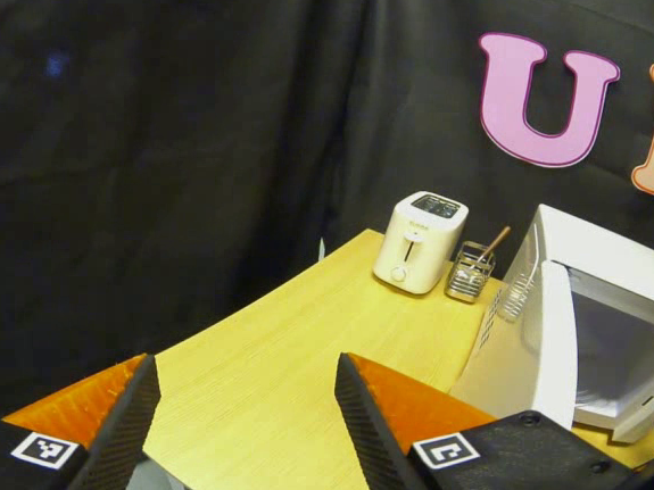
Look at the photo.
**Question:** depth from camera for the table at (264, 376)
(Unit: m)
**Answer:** 0.404 m.

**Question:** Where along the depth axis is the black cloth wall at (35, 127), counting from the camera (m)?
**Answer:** 0.309 m.

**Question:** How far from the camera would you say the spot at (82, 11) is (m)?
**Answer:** 0.284 m.

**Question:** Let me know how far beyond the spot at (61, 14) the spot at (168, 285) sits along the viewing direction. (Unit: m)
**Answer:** 0.311 m.

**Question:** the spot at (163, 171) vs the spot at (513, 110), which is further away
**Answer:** The spot at (513, 110).

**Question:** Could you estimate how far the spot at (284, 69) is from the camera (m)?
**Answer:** 0.607 m.

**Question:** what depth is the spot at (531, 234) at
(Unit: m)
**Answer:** 0.529 m.

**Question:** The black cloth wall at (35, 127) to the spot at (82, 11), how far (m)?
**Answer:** 0.185 m.

